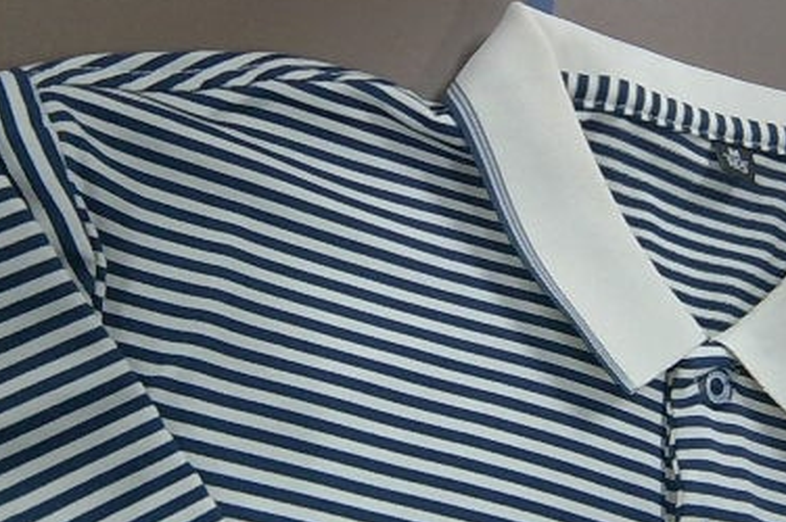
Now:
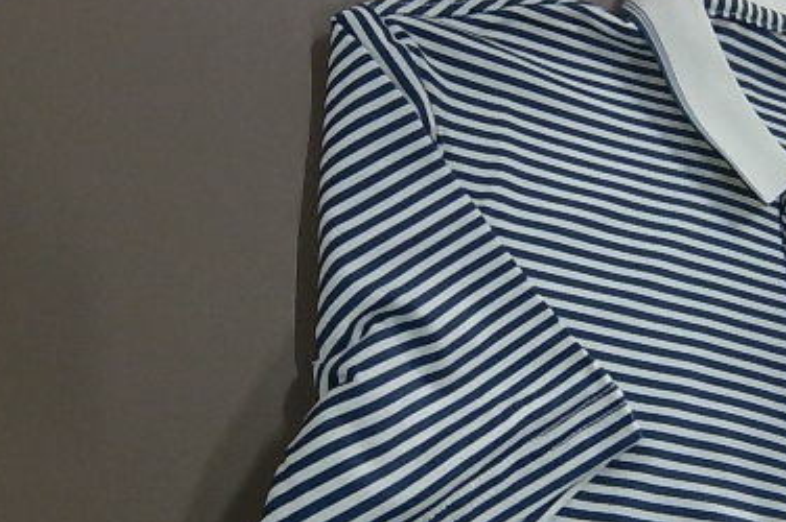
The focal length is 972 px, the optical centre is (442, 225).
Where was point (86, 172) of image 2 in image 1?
out of view
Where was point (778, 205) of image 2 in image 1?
[662, 386]
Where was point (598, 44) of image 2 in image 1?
[401, 140]
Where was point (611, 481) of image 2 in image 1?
out of view
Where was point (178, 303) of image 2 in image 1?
out of view
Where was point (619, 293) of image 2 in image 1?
[371, 517]
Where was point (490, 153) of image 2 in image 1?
[190, 293]
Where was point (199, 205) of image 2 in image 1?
out of view
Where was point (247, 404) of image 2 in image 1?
out of view
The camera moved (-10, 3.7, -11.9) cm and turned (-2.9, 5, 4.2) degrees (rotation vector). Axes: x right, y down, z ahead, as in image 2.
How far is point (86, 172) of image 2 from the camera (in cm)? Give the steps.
Same point in image 1: out of view, so can't triangulate
Depth ≈ 29.4 cm
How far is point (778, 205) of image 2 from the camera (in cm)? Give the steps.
Same point in image 1: (662, 386)
Lens distortion: small
Without the rotation = (662, 386) rotated by (2.9, -5, -4.2) degrees = (582, 321)
Parallax in x = 582 − 778 = -196 px
Pixels from centre = 582 − 442 = 140 px
Depth = (focal length × move right − pixels from centre × move ahead) ÷ parallax = (972 × (-10) − 140 × (-11.9)) ÷ (-196) = (-9720 − (-1666)) ÷ (-196) = -8054 ÷ (-196) = 41.1 cm
